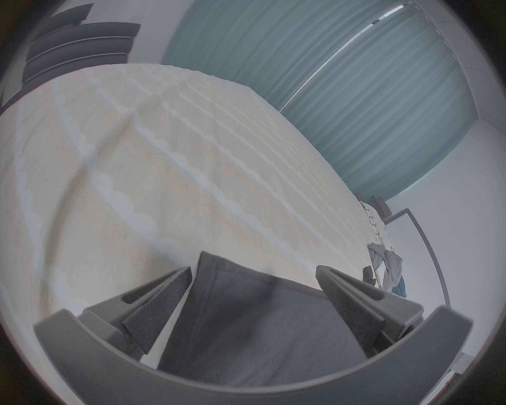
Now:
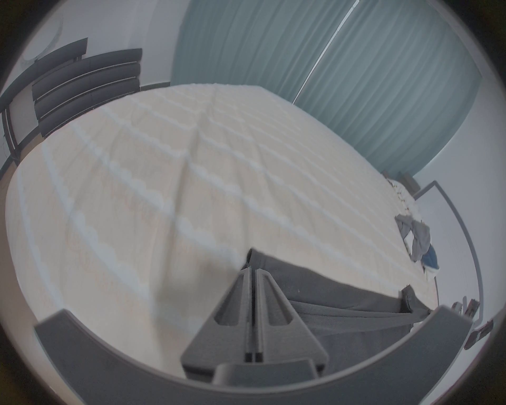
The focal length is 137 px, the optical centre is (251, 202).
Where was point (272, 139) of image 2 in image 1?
[243, 143]
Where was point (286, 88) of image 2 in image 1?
[276, 95]
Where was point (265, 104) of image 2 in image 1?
[248, 103]
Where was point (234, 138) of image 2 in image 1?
[186, 134]
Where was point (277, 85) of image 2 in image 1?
[267, 89]
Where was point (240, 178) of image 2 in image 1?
[167, 202]
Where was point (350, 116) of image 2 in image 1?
[335, 134]
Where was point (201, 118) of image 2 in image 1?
[152, 102]
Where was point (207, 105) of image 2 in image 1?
[170, 90]
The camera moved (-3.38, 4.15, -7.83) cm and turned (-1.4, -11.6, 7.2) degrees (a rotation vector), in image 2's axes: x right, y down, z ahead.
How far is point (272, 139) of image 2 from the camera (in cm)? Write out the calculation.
In image 1: (243, 143)
Lens distortion: small
Corrected for the turn = (243, 143) rotated by (1.4, 11.6, -7.2) degrees = (263, 139)
Parallax in x = 263 - 272 = -9 px, too small to triangulate
Depth ≈ 32.7 cm
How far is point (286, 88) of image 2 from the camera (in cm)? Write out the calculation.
In image 1: (276, 95)
Lens distortion: too large to triangulate
Depth ≈ 103.8 cm
